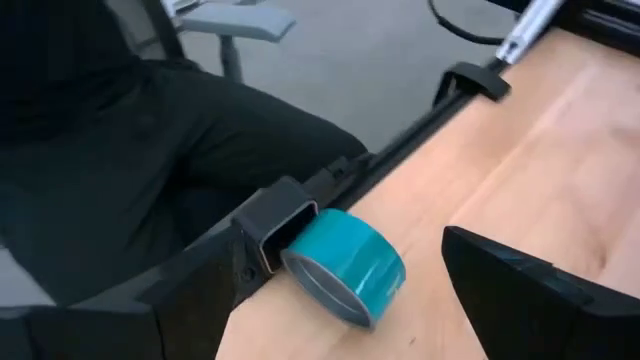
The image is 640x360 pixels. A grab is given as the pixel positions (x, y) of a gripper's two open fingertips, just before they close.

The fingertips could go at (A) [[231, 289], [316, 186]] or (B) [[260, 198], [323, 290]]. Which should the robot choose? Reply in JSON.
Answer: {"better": "A", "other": "finger_hits_object"}

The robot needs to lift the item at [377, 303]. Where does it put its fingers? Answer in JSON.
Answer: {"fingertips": [[284, 308], [349, 205]]}

